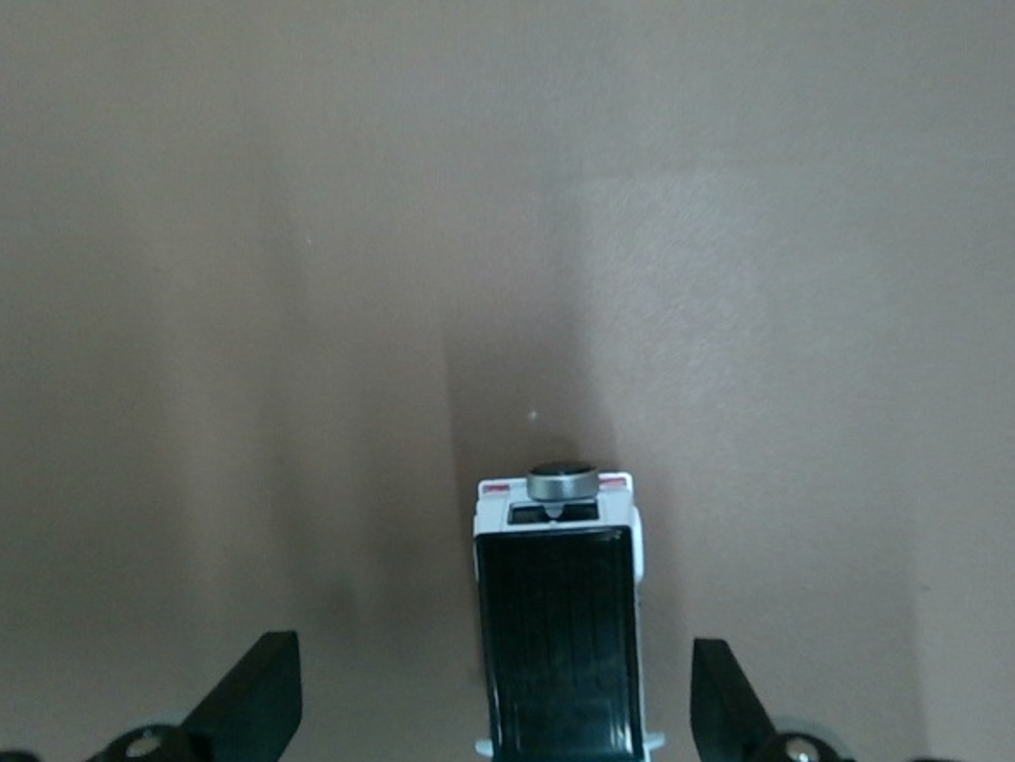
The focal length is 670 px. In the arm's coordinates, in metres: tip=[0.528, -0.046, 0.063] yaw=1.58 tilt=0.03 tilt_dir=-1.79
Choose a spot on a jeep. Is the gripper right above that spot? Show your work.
Jeep: pixel (561, 659)
Where the gripper would land: (507, 625)
Gap right in the picture ≈ 0.014 m
Gap up in the picture ≈ -0.010 m
Picture right, in the arm's axes = (cos(yaw), sin(yaw)) = (cos(1.58), sin(1.58)) = (-0.009, 1.000)
Picture up, in the arm's axes = (-sin(yaw), cos(yaw)) = (-1.000, -0.009)
Move = gap right × picture right + gap up × picture up = 0.014 × (-0.009, 1.000) + (-0.010) × (-1.000, -0.009) = (0.010, 0.014) m
New position = tip + move = (0.528, -0.046) + (0.010, 0.014) = (0.538, -0.032) m
Distance to move = √(0.010² + 0.014²) = 0.017 m
Lined up (within 0.02 m)? 0.017 < 0.02, so yes
